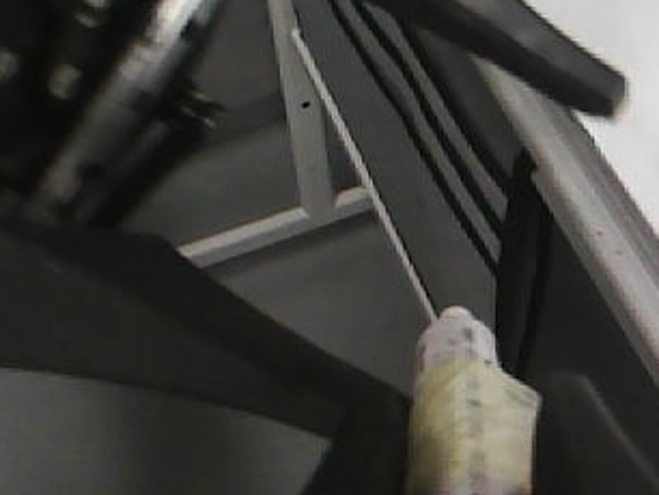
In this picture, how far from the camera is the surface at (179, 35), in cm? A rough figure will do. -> 18cm
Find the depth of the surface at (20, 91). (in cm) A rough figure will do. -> 17cm
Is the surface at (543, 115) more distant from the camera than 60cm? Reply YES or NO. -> NO
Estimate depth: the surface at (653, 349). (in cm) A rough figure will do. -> 28cm
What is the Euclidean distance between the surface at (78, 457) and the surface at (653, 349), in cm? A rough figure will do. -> 106cm
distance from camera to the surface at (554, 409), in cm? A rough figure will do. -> 10cm
